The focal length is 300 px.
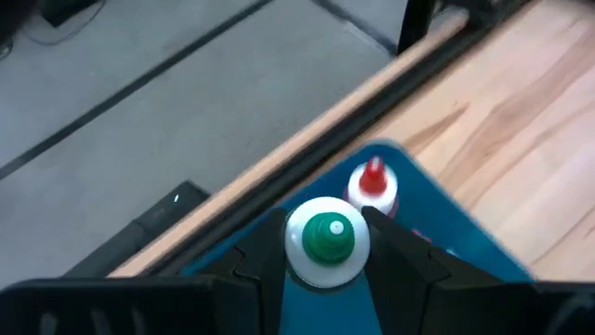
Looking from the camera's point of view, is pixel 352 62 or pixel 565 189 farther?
pixel 352 62

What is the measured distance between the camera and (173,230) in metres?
0.27

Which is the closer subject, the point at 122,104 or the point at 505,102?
the point at 505,102

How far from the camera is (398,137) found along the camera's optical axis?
0.29 meters

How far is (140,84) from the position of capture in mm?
1613

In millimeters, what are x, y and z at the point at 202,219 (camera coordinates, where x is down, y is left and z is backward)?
(43, 86, -267)

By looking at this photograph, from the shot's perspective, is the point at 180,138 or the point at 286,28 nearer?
the point at 180,138

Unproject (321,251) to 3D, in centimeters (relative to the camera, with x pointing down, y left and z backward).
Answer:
(2.3, -0.6, -8.5)

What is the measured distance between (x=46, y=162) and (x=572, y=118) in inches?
76.81

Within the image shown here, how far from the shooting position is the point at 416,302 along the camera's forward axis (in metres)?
0.06

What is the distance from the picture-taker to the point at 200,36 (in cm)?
170.0

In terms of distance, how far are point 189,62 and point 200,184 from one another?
0.75 m

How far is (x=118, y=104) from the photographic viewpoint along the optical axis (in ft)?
5.17

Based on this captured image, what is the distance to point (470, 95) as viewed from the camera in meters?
0.30

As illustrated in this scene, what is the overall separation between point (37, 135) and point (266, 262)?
2.07m

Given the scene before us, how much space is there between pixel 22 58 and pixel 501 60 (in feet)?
8.56

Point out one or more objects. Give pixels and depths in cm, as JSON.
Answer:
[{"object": "red-topped bottle", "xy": [372, 182], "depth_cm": 15.8}, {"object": "white collar", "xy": [299, 250], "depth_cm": 8.8}, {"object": "green-topped food coloring bottle", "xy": [327, 241], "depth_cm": 8.2}]

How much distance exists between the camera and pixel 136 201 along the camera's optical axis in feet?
4.26
